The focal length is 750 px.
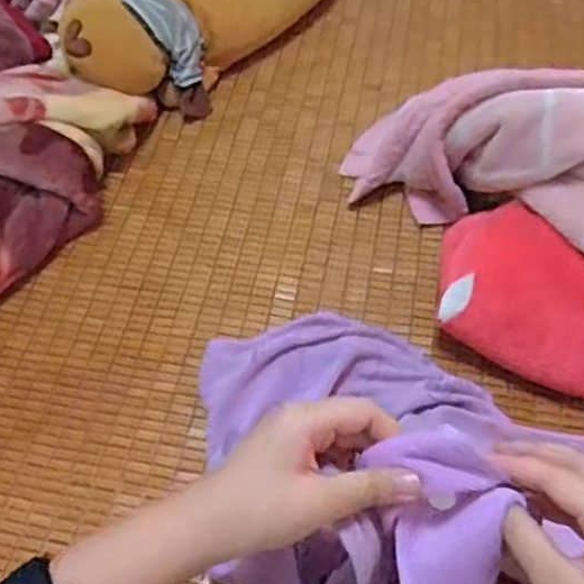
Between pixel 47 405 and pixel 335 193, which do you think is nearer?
pixel 47 405

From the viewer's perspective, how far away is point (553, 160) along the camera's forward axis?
92.0cm

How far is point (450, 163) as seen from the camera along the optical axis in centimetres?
103.3

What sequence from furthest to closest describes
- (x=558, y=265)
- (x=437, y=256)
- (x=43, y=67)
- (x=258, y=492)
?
(x=43, y=67) > (x=437, y=256) > (x=558, y=265) > (x=258, y=492)

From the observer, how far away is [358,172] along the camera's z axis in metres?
1.156

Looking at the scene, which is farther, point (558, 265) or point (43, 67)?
point (43, 67)

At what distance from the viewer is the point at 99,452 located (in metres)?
0.914

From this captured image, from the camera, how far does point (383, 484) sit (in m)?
0.368

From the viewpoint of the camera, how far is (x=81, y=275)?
107.2 cm

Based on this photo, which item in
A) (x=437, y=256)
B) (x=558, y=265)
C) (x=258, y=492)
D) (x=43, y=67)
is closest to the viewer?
(x=258, y=492)

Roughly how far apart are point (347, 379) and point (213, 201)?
0.389 m

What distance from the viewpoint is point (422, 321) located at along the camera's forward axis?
3.344 feet

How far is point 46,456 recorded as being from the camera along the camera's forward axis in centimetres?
91.1

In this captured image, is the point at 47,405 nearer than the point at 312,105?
Yes

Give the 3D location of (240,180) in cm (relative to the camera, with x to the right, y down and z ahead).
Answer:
(-8.2, -17.9, 118.8)

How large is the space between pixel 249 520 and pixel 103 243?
0.810 m

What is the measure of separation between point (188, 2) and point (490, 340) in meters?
0.767

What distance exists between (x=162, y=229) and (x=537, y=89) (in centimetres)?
56.0

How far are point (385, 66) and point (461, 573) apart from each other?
1114mm

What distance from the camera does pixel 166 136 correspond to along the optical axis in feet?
4.066

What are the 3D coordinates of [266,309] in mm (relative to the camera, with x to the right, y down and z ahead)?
(-35, 24, 1041)

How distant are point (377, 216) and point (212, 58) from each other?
0.415m

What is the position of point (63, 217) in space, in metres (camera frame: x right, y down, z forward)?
(-0.339, -0.111, 1.095)
